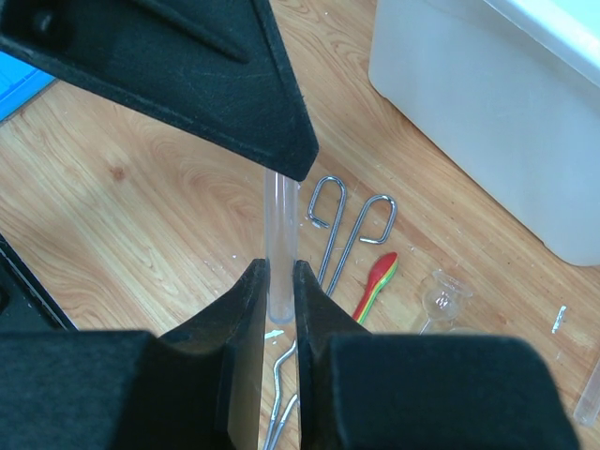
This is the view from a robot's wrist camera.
- depth from camera for the spot at column 253, row 357
(Unit: inches) Reply in plain English.
- The camera is 3.8 inches from the spot at column 253, row 357.
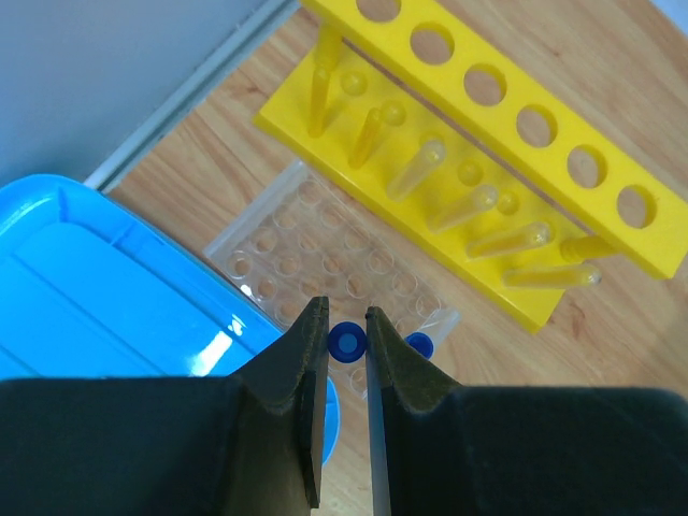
- depth from camera for the spot at column 223, row 299
(Unit: inches) Reply in plain English.
- The camera is 9.8 inches from the spot at column 223, row 299.
